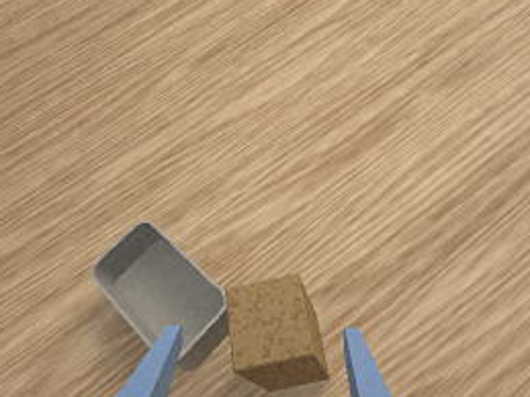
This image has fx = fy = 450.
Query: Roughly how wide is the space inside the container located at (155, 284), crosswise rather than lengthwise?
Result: About 2 inches.
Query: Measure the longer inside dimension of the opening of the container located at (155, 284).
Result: About 3 inches.
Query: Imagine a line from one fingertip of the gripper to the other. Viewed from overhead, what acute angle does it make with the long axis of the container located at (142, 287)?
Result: About 42°.
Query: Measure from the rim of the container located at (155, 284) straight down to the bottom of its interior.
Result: About 1 inch.
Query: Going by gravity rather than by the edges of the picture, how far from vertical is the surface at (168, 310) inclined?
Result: About 90°.
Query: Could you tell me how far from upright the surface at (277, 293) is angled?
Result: About 90°.
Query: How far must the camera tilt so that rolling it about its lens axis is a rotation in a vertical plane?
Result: About 59°.
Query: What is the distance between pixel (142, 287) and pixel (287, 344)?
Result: About 6 inches.
